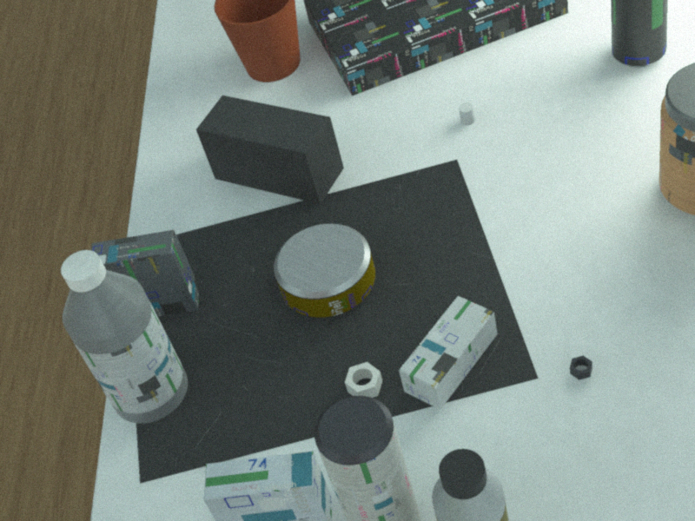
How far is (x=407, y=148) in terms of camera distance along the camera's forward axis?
1.103 meters

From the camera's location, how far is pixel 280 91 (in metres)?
1.196

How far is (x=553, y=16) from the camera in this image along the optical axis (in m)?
1.187

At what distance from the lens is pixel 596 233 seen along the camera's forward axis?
3.243 ft

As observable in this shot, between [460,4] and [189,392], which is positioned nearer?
[189,392]

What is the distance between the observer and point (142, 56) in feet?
9.171

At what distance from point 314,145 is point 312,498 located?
0.355 m

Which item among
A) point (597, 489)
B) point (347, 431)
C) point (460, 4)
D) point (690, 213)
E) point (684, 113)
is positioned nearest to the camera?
point (347, 431)

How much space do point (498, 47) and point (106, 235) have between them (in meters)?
1.404

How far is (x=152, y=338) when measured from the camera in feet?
2.930

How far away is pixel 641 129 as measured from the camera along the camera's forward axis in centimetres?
106.0

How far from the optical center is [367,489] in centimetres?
75.4

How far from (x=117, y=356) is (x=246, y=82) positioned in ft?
1.432

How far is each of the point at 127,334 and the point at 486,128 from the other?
42.4 cm

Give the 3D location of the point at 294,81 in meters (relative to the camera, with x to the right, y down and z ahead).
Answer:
(-0.055, -0.189, 1.203)

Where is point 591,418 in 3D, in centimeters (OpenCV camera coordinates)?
(18.6, 12.0, 86.9)

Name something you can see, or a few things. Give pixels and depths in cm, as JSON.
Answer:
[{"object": "can", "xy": [325, 270], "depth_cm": 97.1}, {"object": "cup", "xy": [262, 39], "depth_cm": 115.6}]
